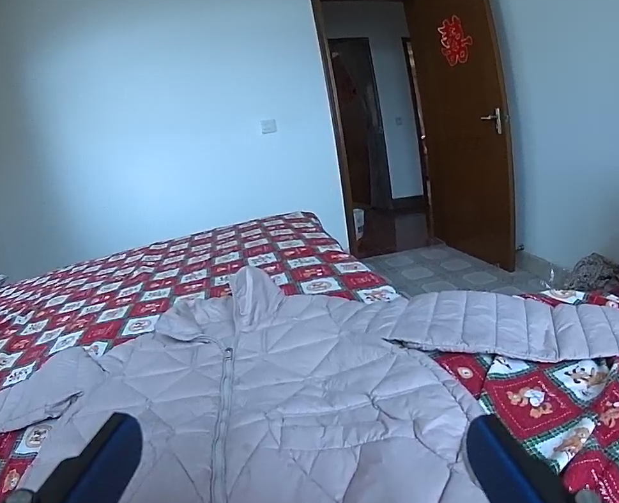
Where in the image do you see a sleeve, and how far from the camera (in metres)?
=> (511, 326), 0.45 metres
I'd like the distance from the camera to the surface at (17, 266). Answer in metres.
=> about 2.15 metres
Is the surface at (393, 113) nearer to the point the photo was taken from than the surface at (614, 164)?
=> no
